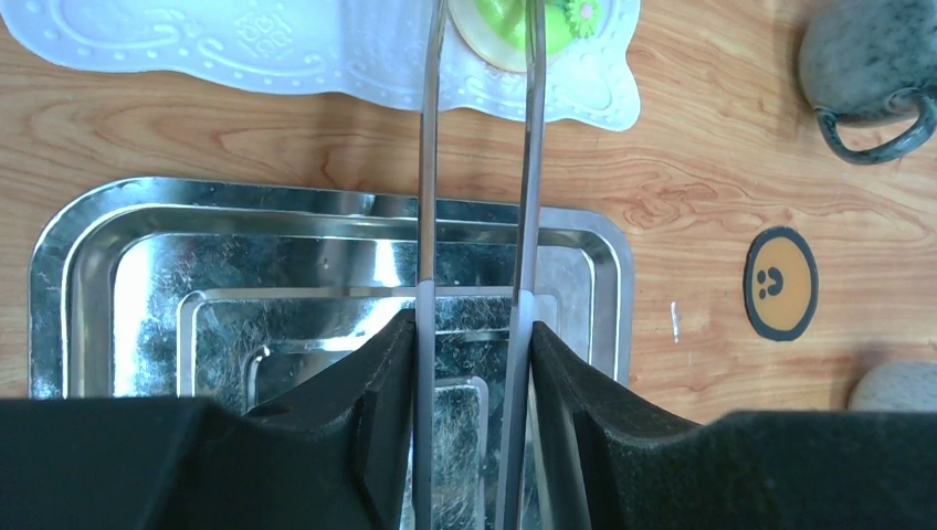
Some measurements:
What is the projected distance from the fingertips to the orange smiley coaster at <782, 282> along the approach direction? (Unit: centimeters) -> 13.9cm from the fingertips.
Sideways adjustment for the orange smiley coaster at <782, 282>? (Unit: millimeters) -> Approximately 223mm right.
